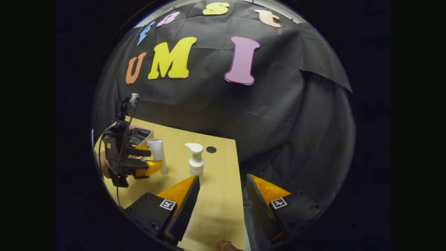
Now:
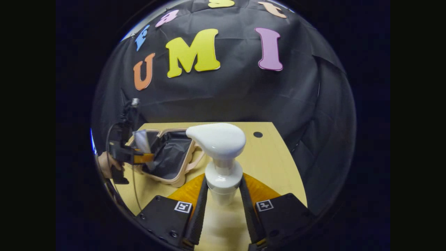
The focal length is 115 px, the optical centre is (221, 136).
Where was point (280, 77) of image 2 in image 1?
[251, 92]
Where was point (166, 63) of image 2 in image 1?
[150, 65]
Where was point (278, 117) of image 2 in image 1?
[243, 135]
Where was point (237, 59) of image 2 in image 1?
[204, 69]
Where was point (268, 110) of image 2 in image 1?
[232, 126]
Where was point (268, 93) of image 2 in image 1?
[233, 108]
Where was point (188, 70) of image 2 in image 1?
[163, 75]
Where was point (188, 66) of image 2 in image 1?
[164, 71]
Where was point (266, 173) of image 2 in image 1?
hidden
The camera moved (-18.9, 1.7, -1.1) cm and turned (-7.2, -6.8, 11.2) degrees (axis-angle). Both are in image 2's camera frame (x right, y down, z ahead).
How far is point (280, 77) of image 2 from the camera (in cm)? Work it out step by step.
Match in image 1: (251, 92)
Lens distortion: too large to triangulate
Estimated depth ≈ 55.6 cm
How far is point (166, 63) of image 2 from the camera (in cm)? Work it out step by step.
Match in image 1: (150, 65)
Lens distortion: too large to triangulate
Estimated depth ≈ 52.3 cm
